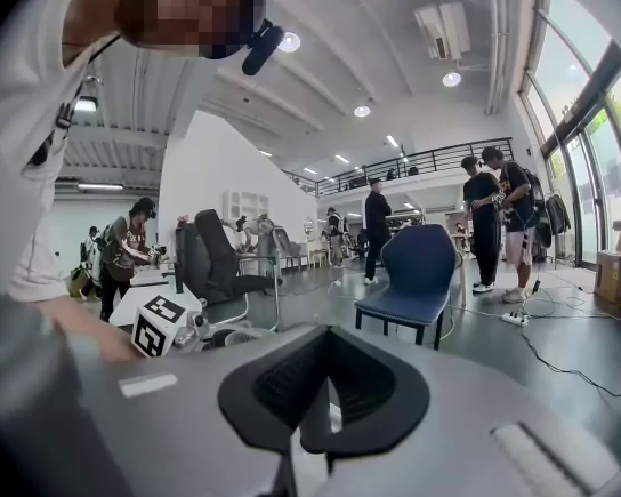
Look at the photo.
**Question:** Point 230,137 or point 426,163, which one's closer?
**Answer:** Point 230,137.

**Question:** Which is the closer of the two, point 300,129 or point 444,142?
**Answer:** Point 444,142.

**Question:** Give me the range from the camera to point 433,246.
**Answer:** 0.83 meters.

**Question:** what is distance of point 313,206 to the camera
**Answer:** 5.58 meters.

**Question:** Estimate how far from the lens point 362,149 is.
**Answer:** 6.74 meters.

